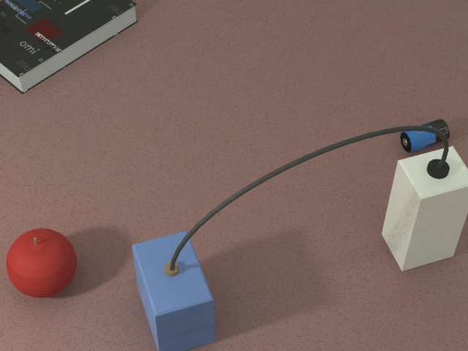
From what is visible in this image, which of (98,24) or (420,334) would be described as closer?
(420,334)

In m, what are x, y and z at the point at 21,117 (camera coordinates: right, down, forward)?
(-0.251, -0.069, 1.073)

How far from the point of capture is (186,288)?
2.721 ft

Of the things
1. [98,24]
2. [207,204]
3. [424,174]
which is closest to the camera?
[424,174]

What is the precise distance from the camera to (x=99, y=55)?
114.2cm

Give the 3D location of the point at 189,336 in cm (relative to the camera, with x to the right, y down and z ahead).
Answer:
(-4.2, 15.2, 85.9)

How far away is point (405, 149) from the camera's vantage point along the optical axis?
1.041 meters

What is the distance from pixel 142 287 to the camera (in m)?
0.861

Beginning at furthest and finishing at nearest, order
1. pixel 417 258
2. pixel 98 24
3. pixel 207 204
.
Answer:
pixel 98 24, pixel 207 204, pixel 417 258

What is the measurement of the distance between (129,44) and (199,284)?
430 millimetres

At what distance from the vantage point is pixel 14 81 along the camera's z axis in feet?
3.598

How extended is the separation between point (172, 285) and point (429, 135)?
0.370m

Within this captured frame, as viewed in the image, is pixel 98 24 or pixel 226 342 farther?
pixel 98 24

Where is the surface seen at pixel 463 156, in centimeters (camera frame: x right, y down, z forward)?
(26.2, -2.1, 103.8)

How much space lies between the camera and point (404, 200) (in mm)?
882

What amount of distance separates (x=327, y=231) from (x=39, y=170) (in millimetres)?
329

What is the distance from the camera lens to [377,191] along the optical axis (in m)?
1.005

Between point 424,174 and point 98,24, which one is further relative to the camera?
point 98,24

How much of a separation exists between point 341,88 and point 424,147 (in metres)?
0.134

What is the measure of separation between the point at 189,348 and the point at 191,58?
1.339ft

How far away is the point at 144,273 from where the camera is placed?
84.0 centimetres

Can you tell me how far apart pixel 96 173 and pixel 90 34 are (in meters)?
0.207

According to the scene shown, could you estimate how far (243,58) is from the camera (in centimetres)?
113.9
